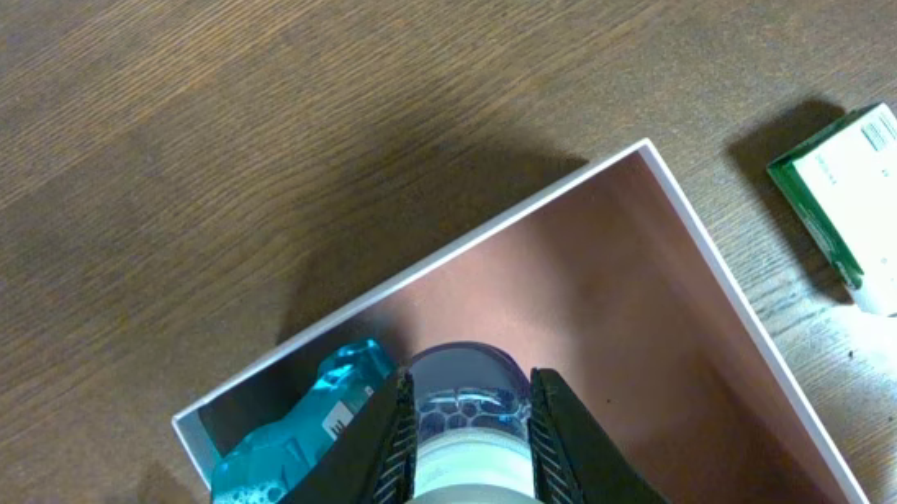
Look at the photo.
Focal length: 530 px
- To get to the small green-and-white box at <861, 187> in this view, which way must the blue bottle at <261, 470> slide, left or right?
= right
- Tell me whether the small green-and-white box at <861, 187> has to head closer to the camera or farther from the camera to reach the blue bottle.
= closer
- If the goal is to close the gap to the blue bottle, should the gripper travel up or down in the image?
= down
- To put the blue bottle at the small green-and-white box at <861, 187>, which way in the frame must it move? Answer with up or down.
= up
